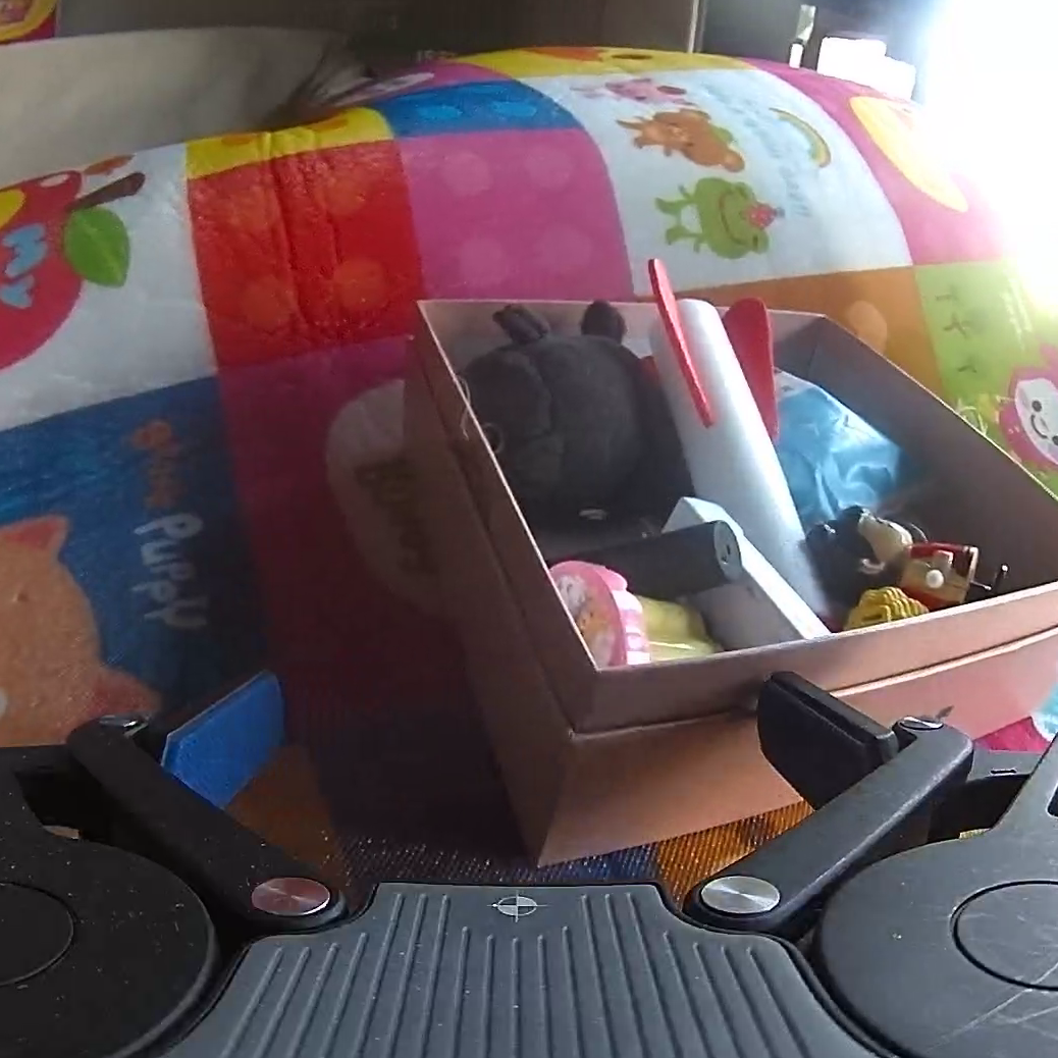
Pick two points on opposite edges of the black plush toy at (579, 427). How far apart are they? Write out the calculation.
Real size ≈ 8.3 cm
Endpoints: (521, 306), (621, 513)
Size in the image = √((621 - 521)² + (513 - 306)²) = 230 px
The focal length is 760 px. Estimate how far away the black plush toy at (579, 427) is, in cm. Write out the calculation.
Distance = focal length · real size / size in the image = 760 · 8.3 / 230 = 27.4 cm
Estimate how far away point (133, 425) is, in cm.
30.5
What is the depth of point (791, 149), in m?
0.403
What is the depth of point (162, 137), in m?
0.771
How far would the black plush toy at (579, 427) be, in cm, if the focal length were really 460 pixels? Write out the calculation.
Distance = focal length · real size / size in the image = 460 · 8.3 / 230 = 16.6 cm
